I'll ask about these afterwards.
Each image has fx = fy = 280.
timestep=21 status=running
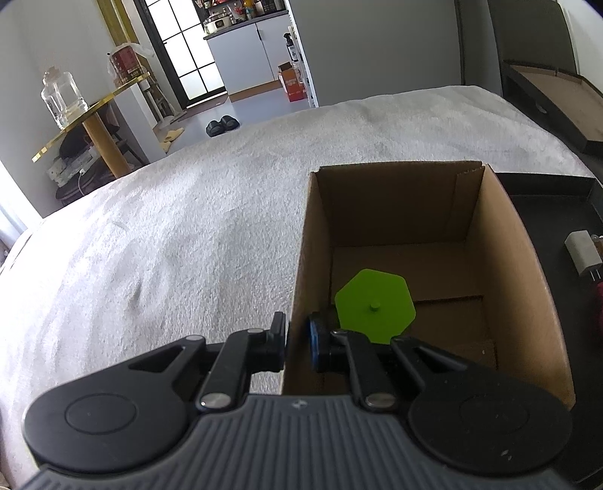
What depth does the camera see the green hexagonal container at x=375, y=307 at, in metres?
Looks like 0.165 m.
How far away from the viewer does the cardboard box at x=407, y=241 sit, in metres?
Approximately 0.241 m.
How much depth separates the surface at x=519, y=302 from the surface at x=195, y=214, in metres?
The surface at x=195, y=214 sits 0.271 m further back.
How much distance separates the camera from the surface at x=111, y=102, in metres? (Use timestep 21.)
Close to 1.107 m.
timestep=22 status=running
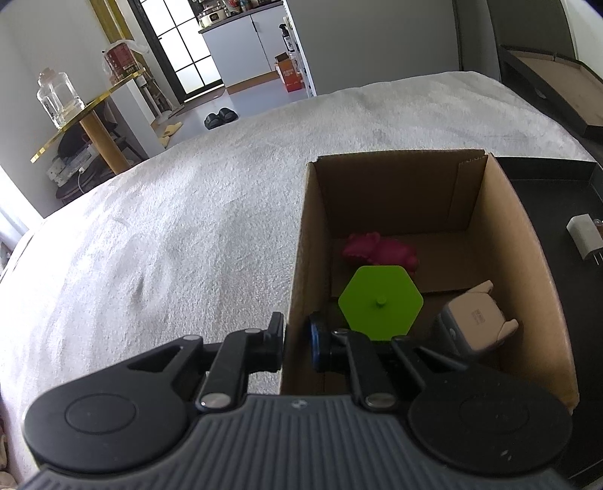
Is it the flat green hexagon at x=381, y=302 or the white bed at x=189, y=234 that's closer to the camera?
The flat green hexagon sits closer.
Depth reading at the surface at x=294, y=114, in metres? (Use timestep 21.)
Estimated at 0.567 m.
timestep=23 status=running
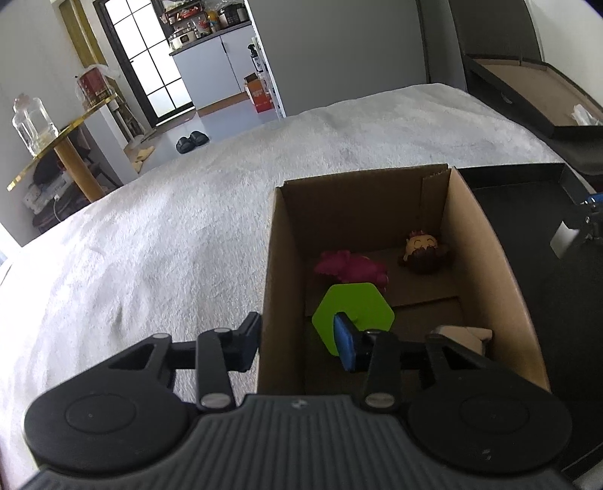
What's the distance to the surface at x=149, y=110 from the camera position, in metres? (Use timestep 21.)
I'd estimate 2.320 m.
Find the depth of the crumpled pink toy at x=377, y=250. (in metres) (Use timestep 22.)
The camera is 0.203 m from the crumpled pink toy at x=377, y=250.
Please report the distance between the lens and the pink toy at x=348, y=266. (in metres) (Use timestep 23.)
Somewhere near 0.215 m.
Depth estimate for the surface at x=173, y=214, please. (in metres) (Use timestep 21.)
I'd say 0.425 m.
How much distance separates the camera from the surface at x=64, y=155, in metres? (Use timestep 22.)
1.112 m from the camera.
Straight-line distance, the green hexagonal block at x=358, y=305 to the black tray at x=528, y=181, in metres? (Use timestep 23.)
approx 0.297 m
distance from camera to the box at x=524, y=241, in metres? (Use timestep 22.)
About 0.129 m.
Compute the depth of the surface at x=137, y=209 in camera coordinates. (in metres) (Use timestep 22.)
Looks like 0.470 m.
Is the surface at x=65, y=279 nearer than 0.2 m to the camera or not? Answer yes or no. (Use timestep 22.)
No.
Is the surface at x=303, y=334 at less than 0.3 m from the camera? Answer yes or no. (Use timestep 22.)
Yes.
